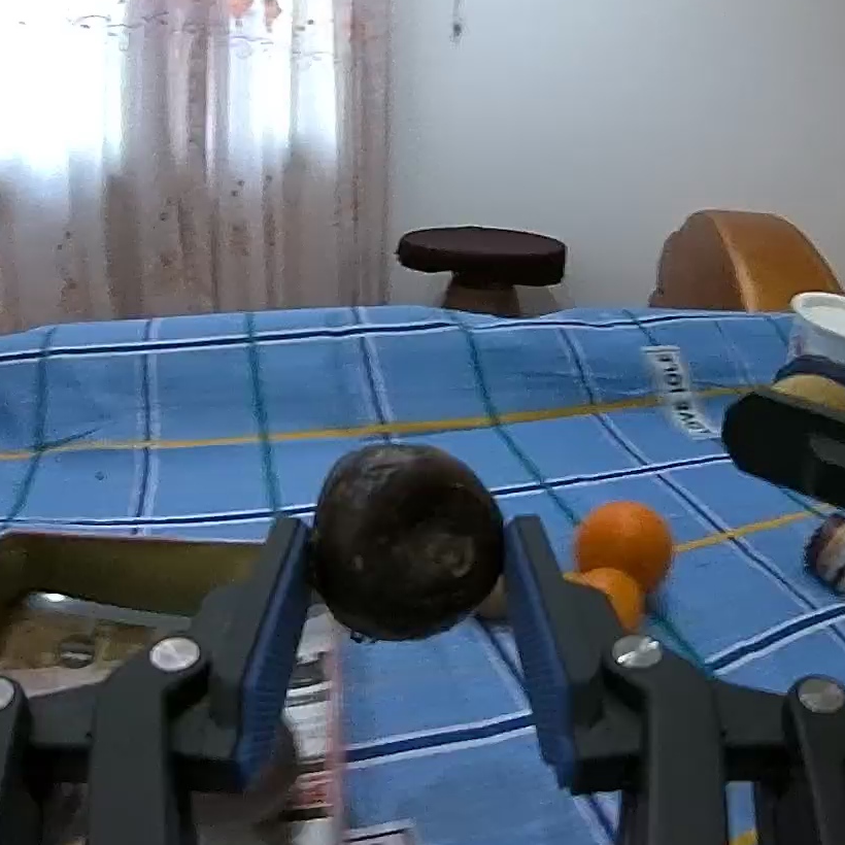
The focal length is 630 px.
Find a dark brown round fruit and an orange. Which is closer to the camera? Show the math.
Dark brown round fruit: at (410, 533), depth ≈ 11.1 cm
Orange: at (628, 537), depth ≈ 25.4 cm
Depths: 11.1 < 25.4
Answer: dark brown round fruit
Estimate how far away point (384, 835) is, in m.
0.160
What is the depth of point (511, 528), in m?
0.116
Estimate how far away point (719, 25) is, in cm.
200.2
